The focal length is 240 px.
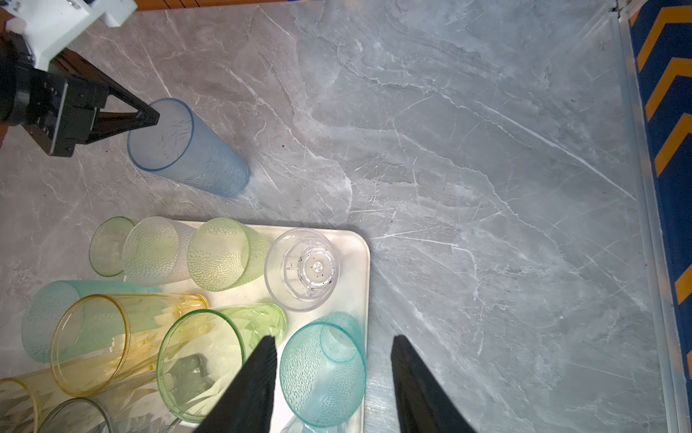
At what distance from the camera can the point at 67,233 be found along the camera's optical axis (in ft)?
1.413

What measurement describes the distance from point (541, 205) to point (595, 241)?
7.2cm

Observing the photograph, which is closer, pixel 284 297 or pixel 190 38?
pixel 284 297

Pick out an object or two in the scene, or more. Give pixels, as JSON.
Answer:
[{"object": "plain clear glass", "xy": [303, 268]}]

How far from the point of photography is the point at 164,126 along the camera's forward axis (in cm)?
29.2

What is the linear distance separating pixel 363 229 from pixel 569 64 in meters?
0.384

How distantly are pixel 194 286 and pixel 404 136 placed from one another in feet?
1.275

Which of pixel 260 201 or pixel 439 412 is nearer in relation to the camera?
pixel 439 412

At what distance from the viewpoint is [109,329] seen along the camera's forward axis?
0.807 feet

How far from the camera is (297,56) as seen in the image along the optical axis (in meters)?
0.438

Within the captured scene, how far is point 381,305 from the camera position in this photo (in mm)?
330

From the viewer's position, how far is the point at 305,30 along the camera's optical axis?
0.447 meters

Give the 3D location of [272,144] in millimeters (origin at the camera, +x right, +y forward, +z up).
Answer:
(-110, 407, 101)

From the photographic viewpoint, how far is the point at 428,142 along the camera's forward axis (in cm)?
36.8

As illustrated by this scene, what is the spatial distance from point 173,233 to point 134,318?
8.8 centimetres

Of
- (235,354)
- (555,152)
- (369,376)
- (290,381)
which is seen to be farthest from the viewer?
(555,152)

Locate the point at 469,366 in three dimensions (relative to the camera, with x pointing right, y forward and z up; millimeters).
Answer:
(163, 300, -182)

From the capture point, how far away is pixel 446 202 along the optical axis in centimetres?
34.6
